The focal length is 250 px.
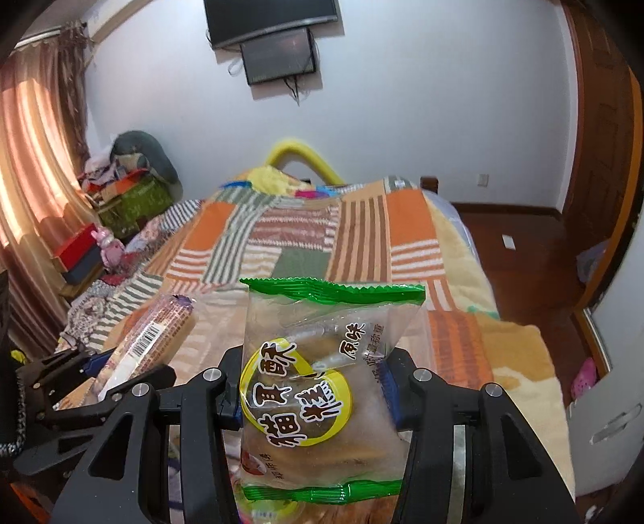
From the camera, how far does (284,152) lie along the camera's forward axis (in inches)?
54.77

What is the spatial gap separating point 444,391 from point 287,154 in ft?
5.037

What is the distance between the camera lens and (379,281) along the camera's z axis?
436 mm

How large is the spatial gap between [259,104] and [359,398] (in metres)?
1.559

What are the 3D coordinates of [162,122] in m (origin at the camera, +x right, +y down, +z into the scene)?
(-1.057, -1.012, 1.270)

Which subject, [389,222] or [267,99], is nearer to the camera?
[389,222]

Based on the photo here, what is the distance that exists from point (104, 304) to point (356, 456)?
36.24 inches

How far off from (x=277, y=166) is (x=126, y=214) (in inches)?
41.22

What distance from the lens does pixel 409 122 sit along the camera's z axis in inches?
47.16

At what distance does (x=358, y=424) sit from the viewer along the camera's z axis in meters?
0.076

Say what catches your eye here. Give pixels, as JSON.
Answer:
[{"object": "clear green-edged pastry bag", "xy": [317, 375]}]

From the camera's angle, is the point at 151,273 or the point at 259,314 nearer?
the point at 259,314

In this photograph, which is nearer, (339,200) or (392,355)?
(392,355)

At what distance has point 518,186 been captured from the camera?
4.247 feet

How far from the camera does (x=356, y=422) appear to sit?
76 mm

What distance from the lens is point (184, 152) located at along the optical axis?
1.426m

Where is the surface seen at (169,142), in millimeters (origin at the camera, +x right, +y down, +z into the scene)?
(-1024, -882, 1376)

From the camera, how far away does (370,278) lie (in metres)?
0.448
